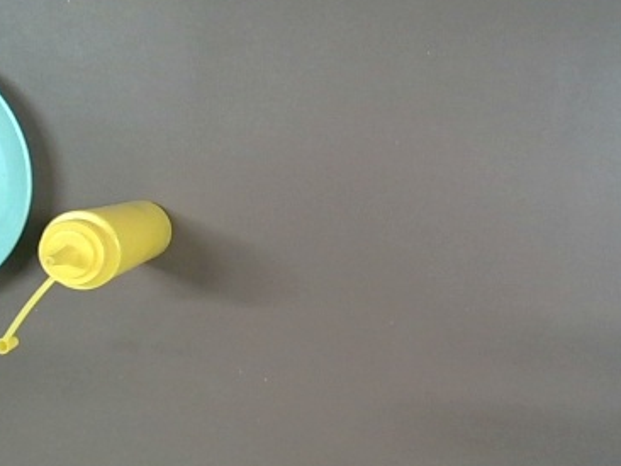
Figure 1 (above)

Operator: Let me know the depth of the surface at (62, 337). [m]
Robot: Relative to the camera, the surface at (62, 337) sits at a depth of 0.552 m.
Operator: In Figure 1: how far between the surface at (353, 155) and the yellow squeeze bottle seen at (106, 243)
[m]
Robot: Measured in 3D, the distance from the surface at (353, 155) to the yellow squeeze bottle seen at (106, 243) is 0.207 m.
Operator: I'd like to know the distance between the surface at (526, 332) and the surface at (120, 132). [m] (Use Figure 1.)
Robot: The estimated distance from the surface at (120, 132) to the surface at (526, 332) is 0.366 m.
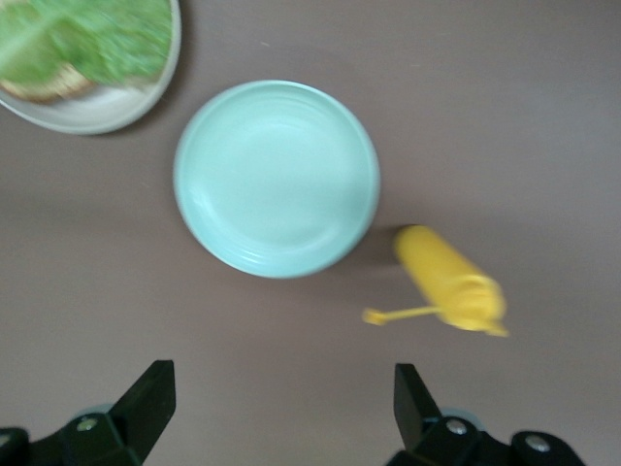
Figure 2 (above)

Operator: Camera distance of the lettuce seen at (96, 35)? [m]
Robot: Relative to the camera, the lettuce seen at (96, 35) sits at a depth of 0.311 m.
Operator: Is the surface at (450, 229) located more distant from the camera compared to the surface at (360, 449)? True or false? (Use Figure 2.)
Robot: False
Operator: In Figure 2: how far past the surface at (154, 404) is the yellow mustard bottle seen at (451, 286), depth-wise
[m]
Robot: The extra depth of the yellow mustard bottle seen at (451, 286) over the surface at (154, 404) is 0.168 m.
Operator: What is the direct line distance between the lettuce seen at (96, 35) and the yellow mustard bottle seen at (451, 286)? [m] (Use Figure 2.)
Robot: The Euclidean distance from the lettuce seen at (96, 35) to the yellow mustard bottle seen at (451, 286) measures 0.358 m.
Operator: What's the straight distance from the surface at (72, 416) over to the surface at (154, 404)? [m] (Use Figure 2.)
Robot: Measured point to point, the surface at (72, 416) and the surface at (154, 404) are 0.476 m apart.
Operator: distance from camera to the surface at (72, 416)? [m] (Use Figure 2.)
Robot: The scene depth at the surface at (72, 416) is 0.488 m.
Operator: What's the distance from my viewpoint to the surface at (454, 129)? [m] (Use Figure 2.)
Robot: Seen from the camera, the surface at (454, 129) lies at a depth of 0.393 m.
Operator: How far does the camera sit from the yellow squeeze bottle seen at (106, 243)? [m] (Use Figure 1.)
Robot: Seen from the camera, the yellow squeeze bottle seen at (106, 243) lies at a depth of 0.408 m.
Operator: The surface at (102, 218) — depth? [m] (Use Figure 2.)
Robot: Along the camera's viewing axis, the surface at (102, 218) is 0.405 m out.
